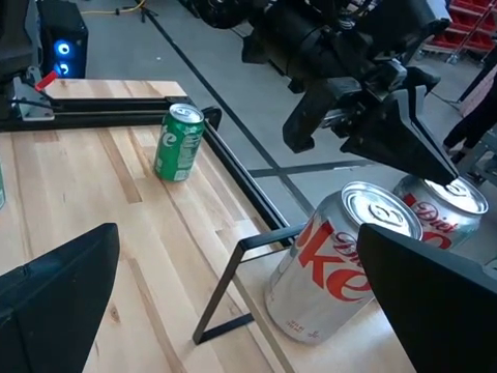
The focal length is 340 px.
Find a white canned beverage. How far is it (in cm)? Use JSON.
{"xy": [317, 291], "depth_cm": 22.3}
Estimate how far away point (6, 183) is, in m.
0.477
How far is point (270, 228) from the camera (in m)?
0.557
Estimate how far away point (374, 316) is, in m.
0.297
